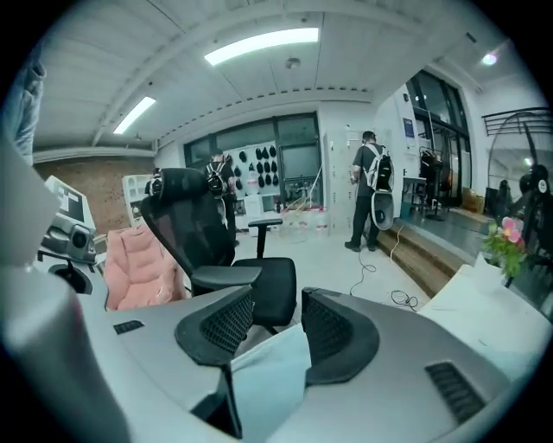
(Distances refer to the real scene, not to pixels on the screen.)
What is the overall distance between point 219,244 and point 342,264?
1398 millimetres

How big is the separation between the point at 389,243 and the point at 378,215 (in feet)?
1.823

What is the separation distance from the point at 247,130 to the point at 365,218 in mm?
3108

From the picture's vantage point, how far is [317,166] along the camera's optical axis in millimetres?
2695

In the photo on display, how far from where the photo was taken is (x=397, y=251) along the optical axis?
1310 mm

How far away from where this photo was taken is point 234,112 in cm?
226.2

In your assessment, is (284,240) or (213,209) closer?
(213,209)

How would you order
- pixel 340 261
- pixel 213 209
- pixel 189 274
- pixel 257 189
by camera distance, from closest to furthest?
pixel 189 274
pixel 213 209
pixel 340 261
pixel 257 189

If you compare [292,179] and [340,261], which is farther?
[292,179]

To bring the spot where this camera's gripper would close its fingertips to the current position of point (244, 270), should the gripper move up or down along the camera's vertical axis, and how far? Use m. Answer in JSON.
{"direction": "down", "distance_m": 0.089}

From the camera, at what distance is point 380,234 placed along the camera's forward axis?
5.903 feet

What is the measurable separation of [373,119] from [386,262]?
9.012 feet

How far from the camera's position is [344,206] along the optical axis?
2144mm

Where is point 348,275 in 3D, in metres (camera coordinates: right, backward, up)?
(0.775, -1.261, -0.562)

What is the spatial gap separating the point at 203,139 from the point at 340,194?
360.0cm

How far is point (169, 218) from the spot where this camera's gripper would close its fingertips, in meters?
0.624

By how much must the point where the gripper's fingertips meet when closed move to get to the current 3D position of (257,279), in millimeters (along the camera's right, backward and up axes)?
(-46, -238, -103)

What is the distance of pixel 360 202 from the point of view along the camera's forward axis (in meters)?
1.522

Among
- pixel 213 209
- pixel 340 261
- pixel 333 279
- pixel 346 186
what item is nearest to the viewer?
pixel 213 209

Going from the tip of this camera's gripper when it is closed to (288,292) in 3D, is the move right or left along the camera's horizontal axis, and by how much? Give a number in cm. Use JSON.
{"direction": "right", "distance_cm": 6.4}

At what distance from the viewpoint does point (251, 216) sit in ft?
8.354

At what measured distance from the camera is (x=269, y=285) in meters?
0.693

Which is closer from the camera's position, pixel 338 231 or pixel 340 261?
pixel 340 261

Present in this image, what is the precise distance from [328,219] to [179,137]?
13.452 ft

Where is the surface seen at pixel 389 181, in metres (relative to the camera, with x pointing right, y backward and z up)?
(1.332, -1.233, 0.505)

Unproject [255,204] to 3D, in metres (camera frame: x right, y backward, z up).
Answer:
(-0.420, -2.475, 0.368)

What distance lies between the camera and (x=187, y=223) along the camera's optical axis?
23.07 inches
